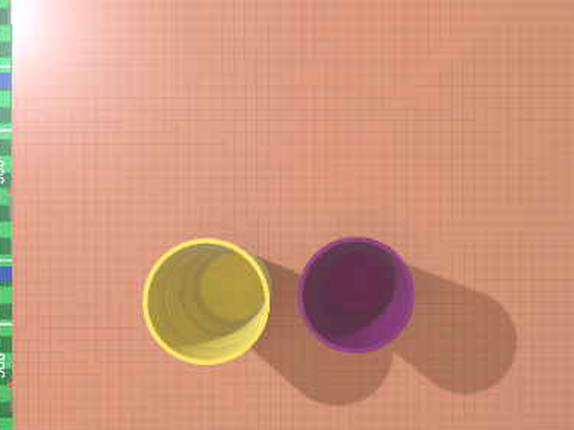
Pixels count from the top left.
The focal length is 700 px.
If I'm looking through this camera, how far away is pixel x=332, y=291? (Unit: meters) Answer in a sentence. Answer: Pixel x=332, y=291 lies at roughly 0.531 meters from the camera.
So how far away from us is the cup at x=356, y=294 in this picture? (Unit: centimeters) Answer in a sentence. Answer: The estimated depth of the cup at x=356, y=294 from the camera is 52.9 centimeters.
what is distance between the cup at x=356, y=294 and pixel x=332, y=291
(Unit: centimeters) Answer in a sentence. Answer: The direct distance between the cup at x=356, y=294 and pixel x=332, y=291 works out to 1.9 centimeters.
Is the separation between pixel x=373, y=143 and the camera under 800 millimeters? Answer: Yes.
